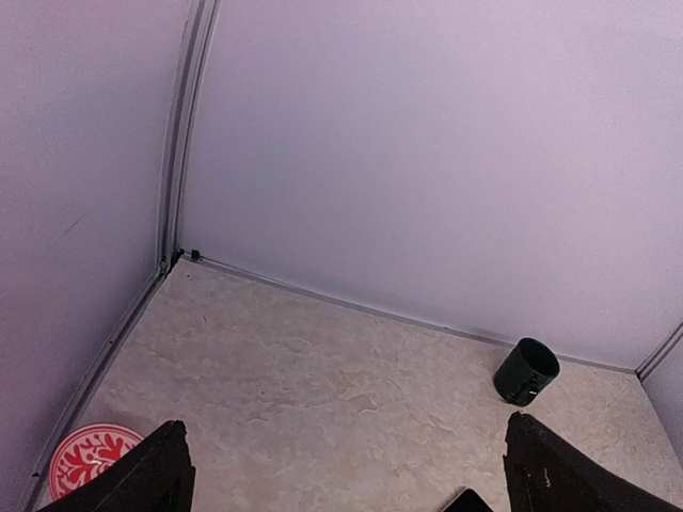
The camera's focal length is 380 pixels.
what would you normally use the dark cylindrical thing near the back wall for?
it looks like a mug, which is used for drinking things like coffee or tea.
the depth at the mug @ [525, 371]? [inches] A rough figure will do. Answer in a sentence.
Seen from the camera, the mug @ [525, 371] lies at a depth of 21 inches.
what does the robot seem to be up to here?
it looks like the open gripper is hovering over a few items, maybe about to pick one up.
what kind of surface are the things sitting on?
a pale, stone-patterned surface
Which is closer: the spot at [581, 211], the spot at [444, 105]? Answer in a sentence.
Comparing the spot at [581, 211] and the spot at [444, 105], the smaller distance from the camera belongs to the spot at [444, 105].
